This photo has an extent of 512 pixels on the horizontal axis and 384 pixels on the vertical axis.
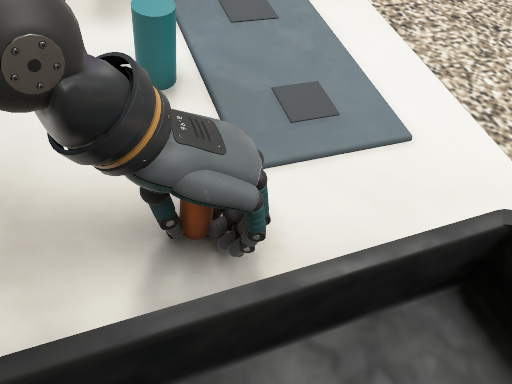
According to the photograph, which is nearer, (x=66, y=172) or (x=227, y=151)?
(x=227, y=151)

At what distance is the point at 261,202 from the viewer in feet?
1.075

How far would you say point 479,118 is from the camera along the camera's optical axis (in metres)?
0.581

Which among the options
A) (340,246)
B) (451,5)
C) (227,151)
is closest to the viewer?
(227,151)

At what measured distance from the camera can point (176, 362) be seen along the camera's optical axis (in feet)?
1.002

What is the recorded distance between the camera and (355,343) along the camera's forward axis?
0.361m

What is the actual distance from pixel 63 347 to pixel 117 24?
463mm

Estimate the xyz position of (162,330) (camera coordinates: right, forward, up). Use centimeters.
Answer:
(-5.2, 26.6, -7.6)

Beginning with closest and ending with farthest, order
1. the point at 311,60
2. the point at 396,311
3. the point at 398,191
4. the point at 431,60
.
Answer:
the point at 396,311 → the point at 398,191 → the point at 311,60 → the point at 431,60

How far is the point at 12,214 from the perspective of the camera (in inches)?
16.14

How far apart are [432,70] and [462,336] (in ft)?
1.253

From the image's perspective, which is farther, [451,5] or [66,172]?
[451,5]

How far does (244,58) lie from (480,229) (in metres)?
0.351

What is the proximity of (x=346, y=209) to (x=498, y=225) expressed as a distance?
0.144 m

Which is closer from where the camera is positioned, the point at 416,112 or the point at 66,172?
the point at 66,172

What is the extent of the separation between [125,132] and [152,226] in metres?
0.183

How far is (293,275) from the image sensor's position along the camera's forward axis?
29.7 cm

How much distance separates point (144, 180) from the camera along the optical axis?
284mm

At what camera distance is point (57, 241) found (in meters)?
0.399

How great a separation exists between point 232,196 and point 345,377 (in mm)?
156

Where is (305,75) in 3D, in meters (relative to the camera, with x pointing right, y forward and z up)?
(0.059, 0.574, 0.139)

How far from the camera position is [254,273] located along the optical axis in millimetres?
402

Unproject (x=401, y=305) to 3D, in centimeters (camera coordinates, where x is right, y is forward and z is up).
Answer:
(11.6, 38.5, -9.1)
